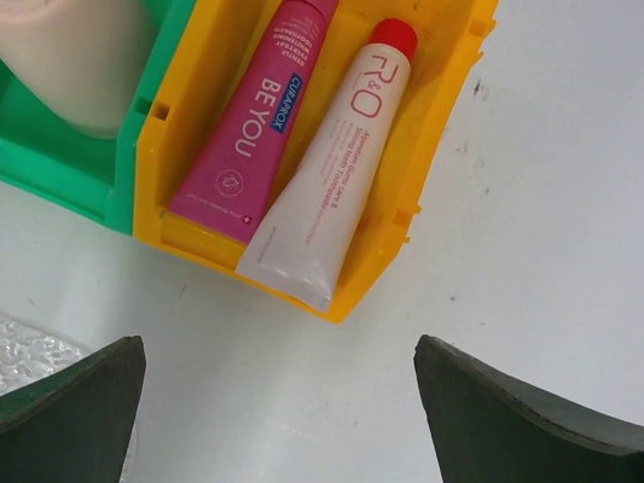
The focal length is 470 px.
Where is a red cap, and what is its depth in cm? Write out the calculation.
Position in the image: (393, 33)
Opposite edges: (376, 27), (417, 46)
Span in the image = sqrt((417 - 376)^2 + (46 - 27)^2) = 45 px
Actual span ≈ 2.5 cm
Depth = focal length * actual span / span in the image = 470 * 2.5 / 45 = 26.1 cm
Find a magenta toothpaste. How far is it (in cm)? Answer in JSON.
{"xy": [226, 187], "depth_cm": 23.2}
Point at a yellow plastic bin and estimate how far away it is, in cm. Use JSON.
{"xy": [224, 30], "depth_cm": 21.4}
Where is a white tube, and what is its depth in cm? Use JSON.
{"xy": [294, 256], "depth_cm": 22.8}
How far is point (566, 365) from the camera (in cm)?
28.5
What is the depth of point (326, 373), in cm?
28.4
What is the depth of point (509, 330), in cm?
28.4
